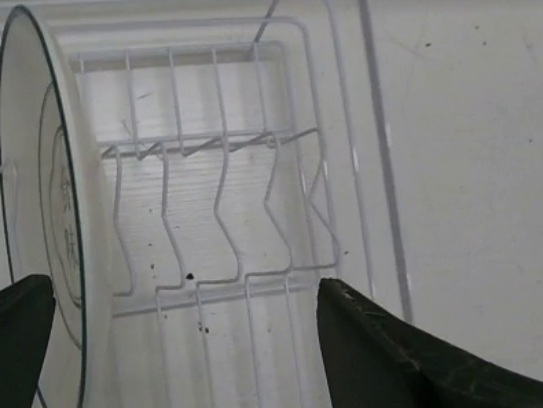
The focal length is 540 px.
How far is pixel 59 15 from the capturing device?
0.375 meters

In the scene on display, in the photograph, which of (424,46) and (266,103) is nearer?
(266,103)

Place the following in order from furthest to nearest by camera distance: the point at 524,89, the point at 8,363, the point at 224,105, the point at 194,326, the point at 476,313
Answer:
the point at 524,89 > the point at 476,313 > the point at 224,105 > the point at 194,326 > the point at 8,363

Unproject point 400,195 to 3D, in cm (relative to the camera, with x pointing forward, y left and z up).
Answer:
(43.1, -9.8, 0.6)

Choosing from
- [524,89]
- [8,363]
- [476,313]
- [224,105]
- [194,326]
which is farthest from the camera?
[524,89]

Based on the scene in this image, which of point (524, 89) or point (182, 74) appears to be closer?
point (182, 74)

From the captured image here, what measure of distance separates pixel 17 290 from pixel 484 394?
102 millimetres

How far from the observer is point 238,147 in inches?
15.70

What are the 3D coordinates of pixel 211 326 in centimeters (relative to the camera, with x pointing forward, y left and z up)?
(37.8, 4.3, -8.7)

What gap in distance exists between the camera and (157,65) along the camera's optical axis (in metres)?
0.389

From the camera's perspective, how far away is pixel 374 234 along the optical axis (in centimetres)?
42.2

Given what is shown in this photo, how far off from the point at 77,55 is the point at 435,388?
0.363 meters

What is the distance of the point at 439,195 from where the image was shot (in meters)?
0.440

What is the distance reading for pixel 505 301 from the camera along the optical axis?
1.462ft

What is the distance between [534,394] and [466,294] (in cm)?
38.6

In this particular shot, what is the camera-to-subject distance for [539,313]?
17.84 inches

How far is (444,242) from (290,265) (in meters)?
0.126

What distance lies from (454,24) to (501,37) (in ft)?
0.140

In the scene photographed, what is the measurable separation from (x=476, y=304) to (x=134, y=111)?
299 mm

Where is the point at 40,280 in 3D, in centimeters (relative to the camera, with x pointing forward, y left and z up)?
(13.2, 5.9, -2.0)

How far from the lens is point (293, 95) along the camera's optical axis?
1.360 ft

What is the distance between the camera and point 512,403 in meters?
0.065

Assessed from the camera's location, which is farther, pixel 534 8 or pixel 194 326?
pixel 534 8
